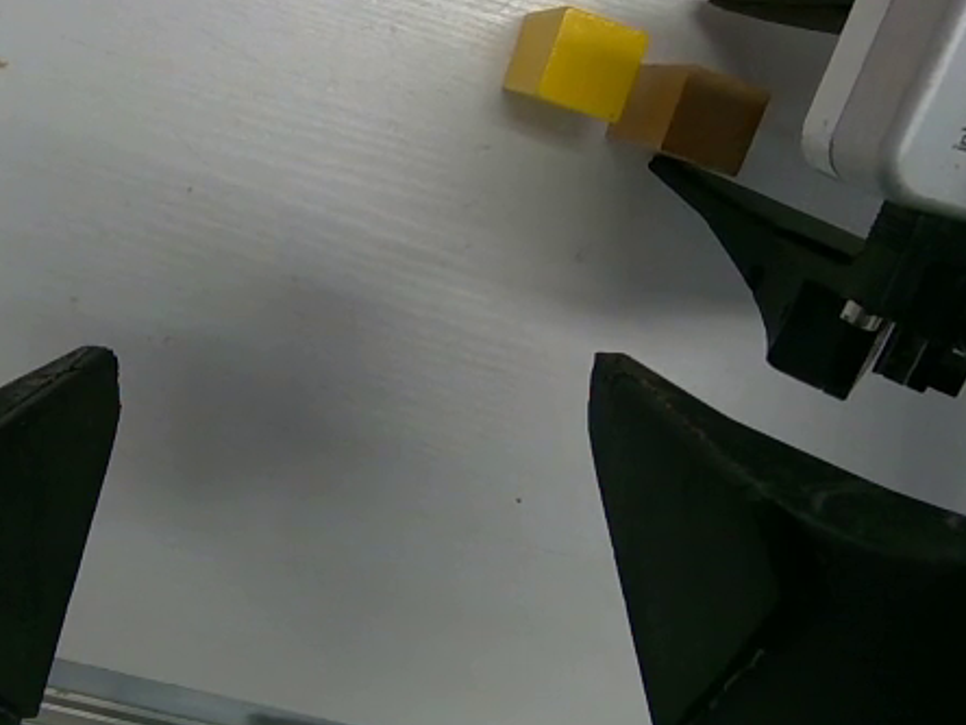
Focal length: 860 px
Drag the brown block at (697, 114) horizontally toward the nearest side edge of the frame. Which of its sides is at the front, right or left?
right
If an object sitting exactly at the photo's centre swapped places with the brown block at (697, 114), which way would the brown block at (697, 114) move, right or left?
left
